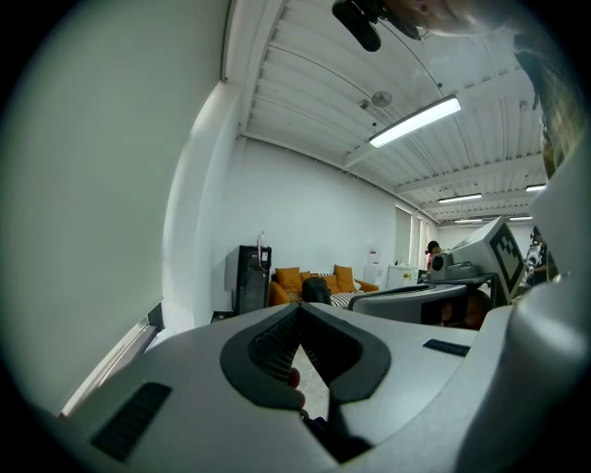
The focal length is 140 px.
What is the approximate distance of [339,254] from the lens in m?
2.48

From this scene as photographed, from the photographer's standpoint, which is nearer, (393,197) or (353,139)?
(353,139)

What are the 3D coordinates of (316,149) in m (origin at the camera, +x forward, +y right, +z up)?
(2.189, 0.337, 1.510)

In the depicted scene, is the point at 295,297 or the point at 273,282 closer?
the point at 295,297

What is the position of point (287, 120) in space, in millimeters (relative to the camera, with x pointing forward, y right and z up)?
(1655, -132, 1646)

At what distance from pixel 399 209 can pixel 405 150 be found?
205.9cm

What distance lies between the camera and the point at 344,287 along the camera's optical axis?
2201 mm

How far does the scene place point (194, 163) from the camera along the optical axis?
2.508 ft

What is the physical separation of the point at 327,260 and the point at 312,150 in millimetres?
1938

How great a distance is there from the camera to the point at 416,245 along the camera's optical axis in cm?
368.6

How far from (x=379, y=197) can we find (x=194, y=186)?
3546 mm

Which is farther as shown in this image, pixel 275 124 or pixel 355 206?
pixel 355 206

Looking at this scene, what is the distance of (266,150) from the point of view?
77.66 inches

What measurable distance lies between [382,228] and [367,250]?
2.545 feet

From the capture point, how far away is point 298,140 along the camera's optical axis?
205.2 cm

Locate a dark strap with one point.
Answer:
(326, 427)

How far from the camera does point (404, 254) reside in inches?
136.12

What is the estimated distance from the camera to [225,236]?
1.74 metres
